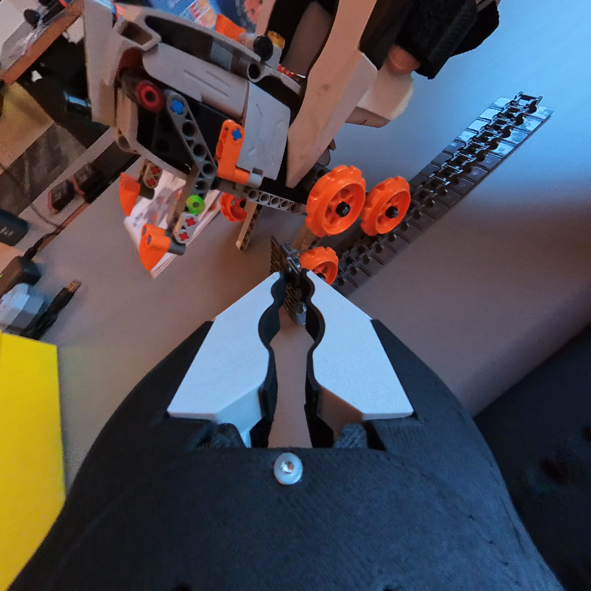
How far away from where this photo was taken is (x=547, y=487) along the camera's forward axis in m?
0.101

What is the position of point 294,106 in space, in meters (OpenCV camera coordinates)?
(0.000, -0.094, 0.123)

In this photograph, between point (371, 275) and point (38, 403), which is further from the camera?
point (38, 403)

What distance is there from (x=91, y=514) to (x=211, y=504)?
24 millimetres

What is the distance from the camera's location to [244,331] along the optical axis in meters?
0.090

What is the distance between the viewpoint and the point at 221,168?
0.371ft

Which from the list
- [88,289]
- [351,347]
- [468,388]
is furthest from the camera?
[88,289]

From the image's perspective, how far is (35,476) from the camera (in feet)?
0.657

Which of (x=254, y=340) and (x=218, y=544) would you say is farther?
(x=254, y=340)

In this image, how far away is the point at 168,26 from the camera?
9.0 cm

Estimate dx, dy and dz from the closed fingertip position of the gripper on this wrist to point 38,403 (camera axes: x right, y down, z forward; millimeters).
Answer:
(-242, 117, 82)

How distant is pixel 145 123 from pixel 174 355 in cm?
9.4

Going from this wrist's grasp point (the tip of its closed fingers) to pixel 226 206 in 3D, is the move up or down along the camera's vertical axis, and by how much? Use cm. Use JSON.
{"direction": "up", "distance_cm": 5.5}

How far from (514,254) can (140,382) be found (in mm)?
203

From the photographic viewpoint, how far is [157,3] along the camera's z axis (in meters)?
0.247

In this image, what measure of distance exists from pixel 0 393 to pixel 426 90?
45.9 cm

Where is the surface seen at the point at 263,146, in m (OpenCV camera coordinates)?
(-0.016, -0.072, 0.119)

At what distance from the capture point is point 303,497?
0.151 ft

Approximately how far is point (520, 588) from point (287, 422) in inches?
5.59

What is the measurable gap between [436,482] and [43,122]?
16.839 feet

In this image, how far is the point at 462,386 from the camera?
5.47 inches

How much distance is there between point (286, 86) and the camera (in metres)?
0.116

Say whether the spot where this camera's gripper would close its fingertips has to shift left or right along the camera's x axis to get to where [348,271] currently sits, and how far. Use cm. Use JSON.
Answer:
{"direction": "right", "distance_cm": 4.0}

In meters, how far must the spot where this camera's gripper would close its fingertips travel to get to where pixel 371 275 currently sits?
0.062

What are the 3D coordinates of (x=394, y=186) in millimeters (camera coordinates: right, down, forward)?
(60, -66, 151)

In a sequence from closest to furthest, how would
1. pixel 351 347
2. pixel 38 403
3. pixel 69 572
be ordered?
1. pixel 69 572
2. pixel 351 347
3. pixel 38 403

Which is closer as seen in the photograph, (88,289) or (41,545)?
(41,545)
